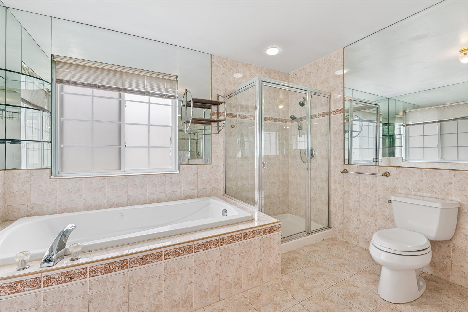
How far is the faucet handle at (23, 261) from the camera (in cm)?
105.2
